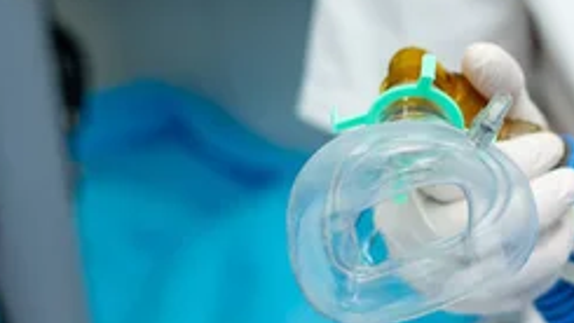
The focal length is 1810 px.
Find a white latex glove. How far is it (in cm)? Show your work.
Location: (542, 183)
Edge pixels: (502, 312), (509, 55)
Size in the image = √((509 - 502)² + (312 - 55)²) = 257 px
Actual size ≈ 11.4 cm
Distance from the camera = focal length × actual size / size in the image = 1810 × 11.4 / 257 = 80.3 cm
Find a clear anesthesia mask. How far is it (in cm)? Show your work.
Location: (411, 207)
Edge pixels: (310, 303), (509, 106)
Size in the image = √((509 - 310)² + (303 - 106)²) = 280 px
Actual size ≈ 11.7 cm
Distance from the camera = focal length × actual size / size in the image = 1810 × 11.7 / 280 = 75.6 cm
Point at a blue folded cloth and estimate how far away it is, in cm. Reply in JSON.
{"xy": [195, 265], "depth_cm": 142.2}
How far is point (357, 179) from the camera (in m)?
0.745
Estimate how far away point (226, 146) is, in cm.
161.1
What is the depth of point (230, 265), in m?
1.419
